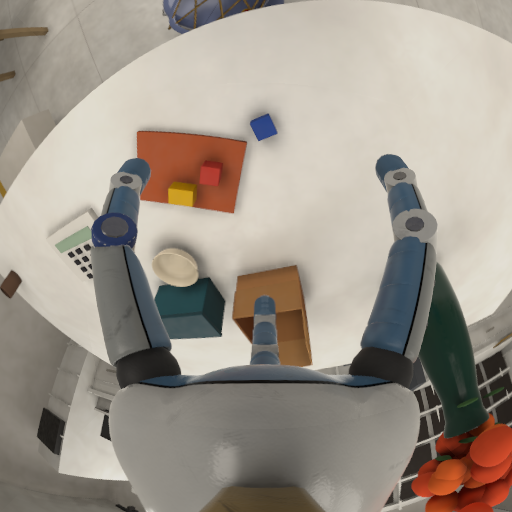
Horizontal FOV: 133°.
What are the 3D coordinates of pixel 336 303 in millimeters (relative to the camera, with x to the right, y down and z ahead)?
(277, 163, 714)

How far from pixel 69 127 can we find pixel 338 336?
1.18 meters

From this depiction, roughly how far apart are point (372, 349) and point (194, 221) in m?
0.49

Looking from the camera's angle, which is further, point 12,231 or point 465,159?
point 12,231

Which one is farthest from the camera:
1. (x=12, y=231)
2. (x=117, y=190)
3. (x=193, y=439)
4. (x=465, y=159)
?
(x=12, y=231)

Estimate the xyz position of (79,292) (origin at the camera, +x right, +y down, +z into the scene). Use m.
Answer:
(-0.775, 0.160, 0.744)

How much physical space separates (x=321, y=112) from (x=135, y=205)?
1.240ft

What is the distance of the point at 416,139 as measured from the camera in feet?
1.09

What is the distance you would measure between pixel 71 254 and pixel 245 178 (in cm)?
61.0

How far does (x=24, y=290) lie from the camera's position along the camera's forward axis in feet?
2.67

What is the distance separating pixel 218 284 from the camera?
65.3 cm

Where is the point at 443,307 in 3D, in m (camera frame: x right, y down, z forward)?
(0.484, 0.133, 0.414)

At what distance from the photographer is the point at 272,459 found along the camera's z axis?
0.063 feet

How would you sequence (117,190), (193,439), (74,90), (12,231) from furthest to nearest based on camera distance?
(74,90) > (12,231) > (117,190) > (193,439)

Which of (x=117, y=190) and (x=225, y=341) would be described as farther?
(x=225, y=341)

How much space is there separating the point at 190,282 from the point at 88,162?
41.6cm

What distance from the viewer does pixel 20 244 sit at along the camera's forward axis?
55.5 centimetres

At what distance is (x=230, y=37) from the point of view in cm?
23.5

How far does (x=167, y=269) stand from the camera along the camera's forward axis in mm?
592

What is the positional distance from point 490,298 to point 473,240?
770 mm

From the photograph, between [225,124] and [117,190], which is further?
[225,124]

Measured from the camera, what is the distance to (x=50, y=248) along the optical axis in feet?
1.86

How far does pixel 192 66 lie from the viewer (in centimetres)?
26.9
